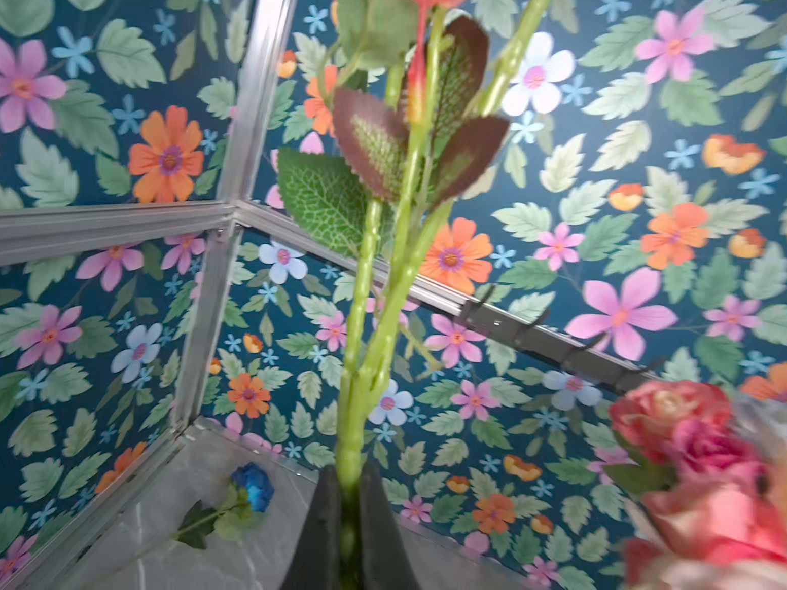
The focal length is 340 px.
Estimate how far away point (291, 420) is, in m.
0.635
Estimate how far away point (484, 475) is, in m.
0.589
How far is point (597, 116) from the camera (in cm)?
43.8
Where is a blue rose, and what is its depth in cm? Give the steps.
Location: (248, 477)
Opposite edges: (241, 467), (268, 504)
Size in the image = √((268 − 241)² + (504 − 467)²) = 46 px
Real size ≈ 6.7 cm
Distance = focal length × real size ÷ size in the image = 340 × 6.7 ÷ 46 = 49.5 cm
